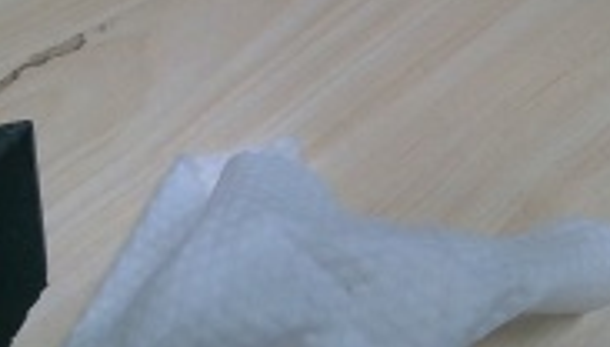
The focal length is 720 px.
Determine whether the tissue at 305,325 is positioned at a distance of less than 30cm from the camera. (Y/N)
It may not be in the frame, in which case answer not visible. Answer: Y
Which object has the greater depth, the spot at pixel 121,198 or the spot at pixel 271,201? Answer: the spot at pixel 121,198
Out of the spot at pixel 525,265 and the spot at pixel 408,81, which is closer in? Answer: the spot at pixel 525,265
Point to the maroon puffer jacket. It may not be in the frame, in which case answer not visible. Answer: not visible
